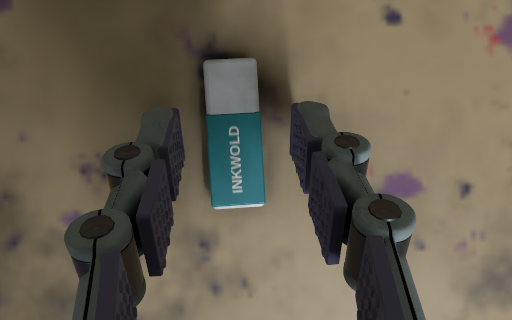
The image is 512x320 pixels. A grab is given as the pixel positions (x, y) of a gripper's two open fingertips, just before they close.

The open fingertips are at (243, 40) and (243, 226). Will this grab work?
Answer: Yes

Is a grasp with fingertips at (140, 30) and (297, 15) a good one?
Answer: No

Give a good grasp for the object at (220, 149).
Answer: [[181, 136], [287, 132]]

